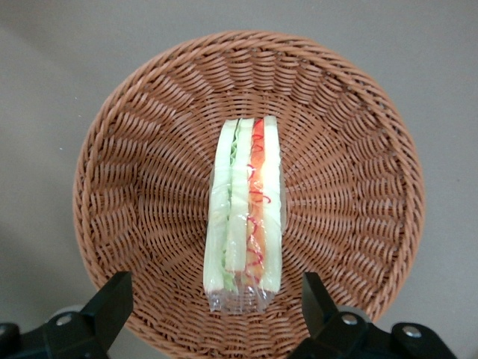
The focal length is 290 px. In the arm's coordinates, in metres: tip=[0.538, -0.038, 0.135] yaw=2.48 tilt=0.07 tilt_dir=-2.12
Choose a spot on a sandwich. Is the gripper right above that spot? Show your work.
Sandwich: pixel (245, 209)
Going straight down, the gripper lands at: (220, 270)
Offset right in the picture ~ 0.015 m
Offset up in the picture ~ 0.033 m
Picture right, in the arm's axes = (cos(yaw), sin(yaw)) = (cos(2.48), sin(2.48)) = (-0.789, 0.614)
Picture up, in the arm's axes = (-sin(yaw), cos(yaw)) = (-0.614, -0.789)
Move = offset right * picture right + offset up * picture up = 0.015 * (-0.789, 0.614) + 0.033 * (-0.614, -0.789) = (-0.032, -0.017) m
Goal = tip + move = (0.538, -0.038) + (-0.032, -0.017) = (0.506, -0.055) m
Distance to move = sqrt((-0.032)**2 + (-0.017)**2) = 0.036 m
Lined up (within 0.02 m)? 0.036 >= 0.02, so no
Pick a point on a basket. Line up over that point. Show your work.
Basket: pixel (134, 149)
Going straight down, the gripper lands at: (220, 270)
Offset right in the picture ~ -0.085 m
Offset up in the picture ~ 0.075 m
Picture right, in the arm's axes = (cos(yaw), sin(yaw)) = (cos(2.48), sin(2.48)) = (-0.789, 0.614)
Picture up, in the arm's axes = (-sin(yaw), cos(yaw)) = (-0.614, -0.789)
Move = offset right * picture right + offset up * picture up = -0.085 * (-0.789, 0.614) + 0.075 * (-0.614, -0.789) = (0.021, -0.111) m
Goal = tip + move = (0.538, -0.038) + (0.021, -0.111) = (0.559, -0.149) m
Distance to move = sqrt(0.021**2 + (-0.111)**2) = 0.113 m
Lined up already (within 0.02 m)? 0.113 >= 0.02, so no
